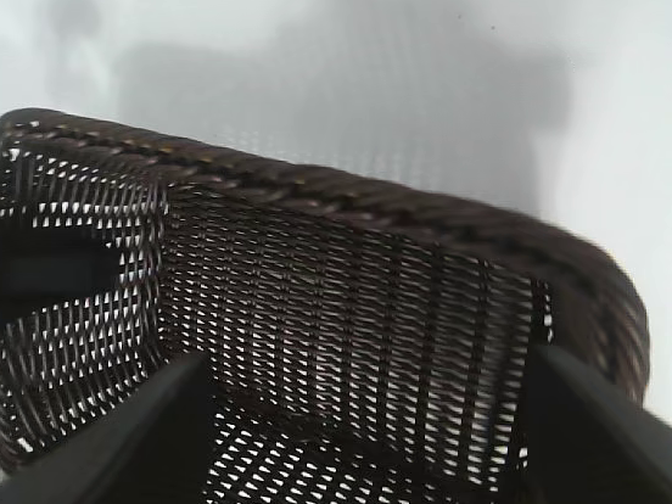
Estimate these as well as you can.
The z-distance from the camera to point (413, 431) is 14 in.
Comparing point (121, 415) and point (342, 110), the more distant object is point (342, 110).
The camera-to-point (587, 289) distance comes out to 8 in.
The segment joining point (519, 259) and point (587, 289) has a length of 1 in.
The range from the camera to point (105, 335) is 14 in.
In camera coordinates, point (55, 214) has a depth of 13 in.
